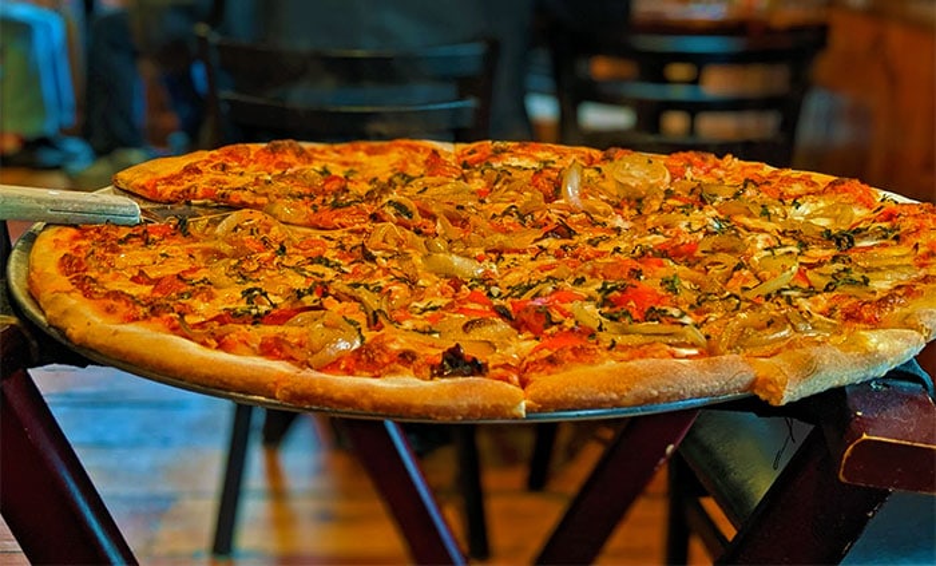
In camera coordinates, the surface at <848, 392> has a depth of 1.56 metres.
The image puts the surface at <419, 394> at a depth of 1.49 metres.
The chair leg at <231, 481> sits 2.40 metres from the camera.
